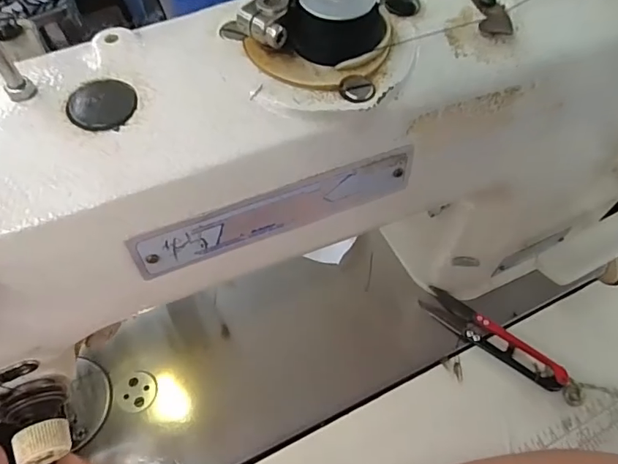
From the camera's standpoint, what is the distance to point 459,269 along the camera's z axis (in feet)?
1.182

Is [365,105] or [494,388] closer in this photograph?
[365,105]

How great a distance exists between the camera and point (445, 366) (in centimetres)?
33.2

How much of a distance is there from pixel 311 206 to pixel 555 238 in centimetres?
23.2

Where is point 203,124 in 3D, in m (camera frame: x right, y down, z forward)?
(-0.034, -0.034, 0.153)

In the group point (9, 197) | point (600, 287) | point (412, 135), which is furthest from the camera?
point (600, 287)

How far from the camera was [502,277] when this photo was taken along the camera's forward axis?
367 mm

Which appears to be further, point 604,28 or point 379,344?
point 379,344

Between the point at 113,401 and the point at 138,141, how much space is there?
23.3 cm

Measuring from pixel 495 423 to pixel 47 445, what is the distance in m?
0.262

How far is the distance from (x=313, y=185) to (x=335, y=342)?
0.310 meters

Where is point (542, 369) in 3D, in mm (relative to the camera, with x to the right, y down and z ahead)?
(158, 94, 328)

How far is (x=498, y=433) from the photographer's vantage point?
1.024 feet

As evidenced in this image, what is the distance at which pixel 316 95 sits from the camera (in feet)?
0.514

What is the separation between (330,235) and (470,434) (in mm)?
187

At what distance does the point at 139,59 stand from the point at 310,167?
0.069 meters

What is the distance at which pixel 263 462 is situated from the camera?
11.90 inches

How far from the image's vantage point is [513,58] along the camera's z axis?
6.88 inches

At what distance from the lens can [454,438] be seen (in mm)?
307

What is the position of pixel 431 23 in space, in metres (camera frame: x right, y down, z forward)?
(0.045, -0.076, 0.176)

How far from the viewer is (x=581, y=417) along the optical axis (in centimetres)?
31.7

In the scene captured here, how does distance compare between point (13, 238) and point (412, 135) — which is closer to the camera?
point (13, 238)

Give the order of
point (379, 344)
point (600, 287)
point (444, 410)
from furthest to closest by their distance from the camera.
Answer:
point (379, 344) > point (600, 287) > point (444, 410)
